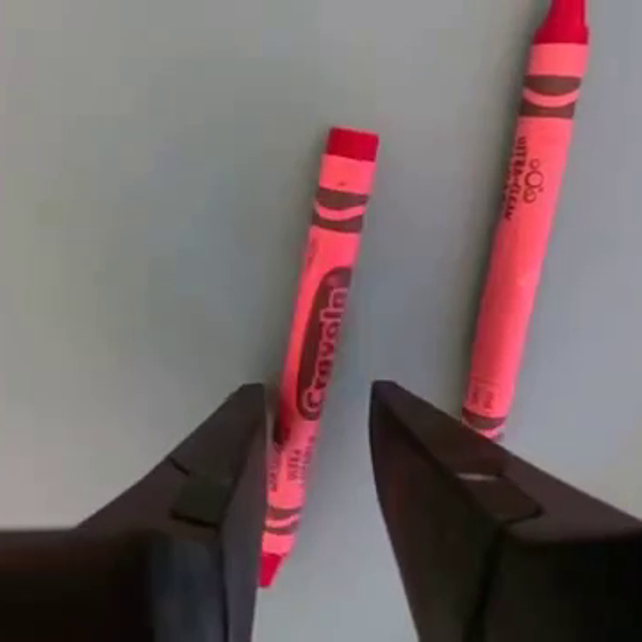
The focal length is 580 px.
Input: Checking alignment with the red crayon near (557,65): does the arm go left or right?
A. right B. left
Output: A
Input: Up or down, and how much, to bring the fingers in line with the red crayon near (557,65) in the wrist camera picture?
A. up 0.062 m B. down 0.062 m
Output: A
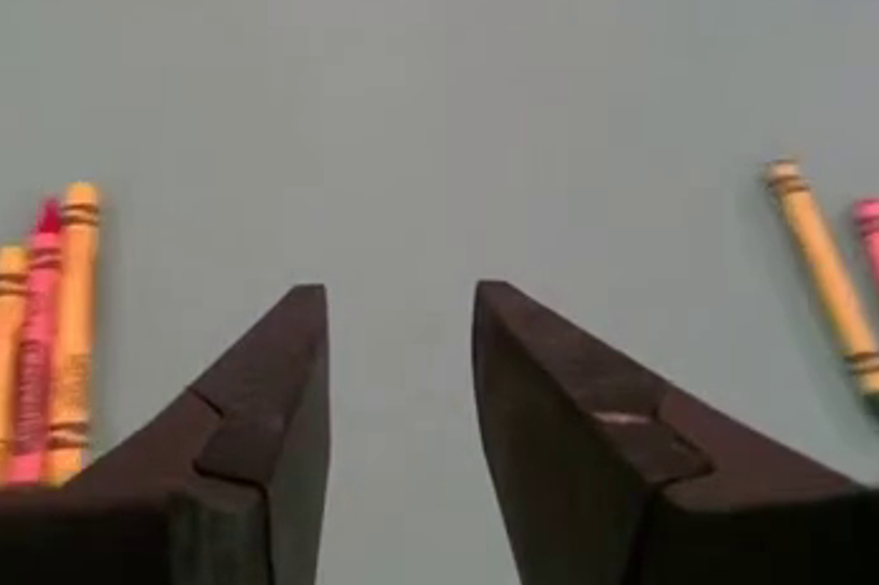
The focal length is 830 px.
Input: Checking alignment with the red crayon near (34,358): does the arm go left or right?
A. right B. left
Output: B
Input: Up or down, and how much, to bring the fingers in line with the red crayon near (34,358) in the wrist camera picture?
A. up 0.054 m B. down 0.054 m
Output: B
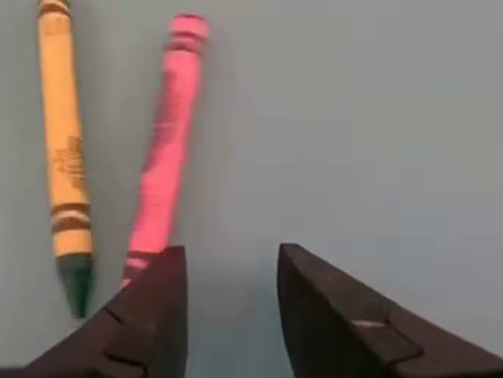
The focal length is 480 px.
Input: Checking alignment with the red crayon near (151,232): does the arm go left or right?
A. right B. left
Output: B
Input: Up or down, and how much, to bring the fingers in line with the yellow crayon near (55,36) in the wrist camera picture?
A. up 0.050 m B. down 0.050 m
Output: A
